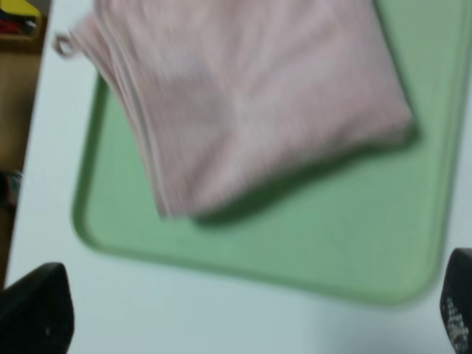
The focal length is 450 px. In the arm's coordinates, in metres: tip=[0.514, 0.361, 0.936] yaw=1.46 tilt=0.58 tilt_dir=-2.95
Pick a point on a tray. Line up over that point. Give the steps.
Tray: pixel (354, 221)
Going straight down, the gripper lands at: (296, 262)
Error right in the picture ≈ 0.039 m
Error up in the picture ≈ 0.028 m
Picture right, in the arm's axes = (cos(yaw), sin(yaw)) = (cos(1.46), sin(1.46)) = (0.111, 0.994)
Picture up, in the arm's axes = (-sin(yaw), cos(yaw)) = (-0.994, 0.111)
Move = error right × picture right + error up × picture up = 0.039 × (0.111, 0.994) + 0.028 × (-0.994, 0.111) = (-0.024, 0.042) m
Target = tip + move = (0.514, 0.361) + (-0.024, 0.042) = (0.490, 0.403) m
Length of the move = √((-0.024)² + 0.042²) = 0.048 m
Lined up before moving (within 0.02 m)? 0.048 ≥ 0.02, so no
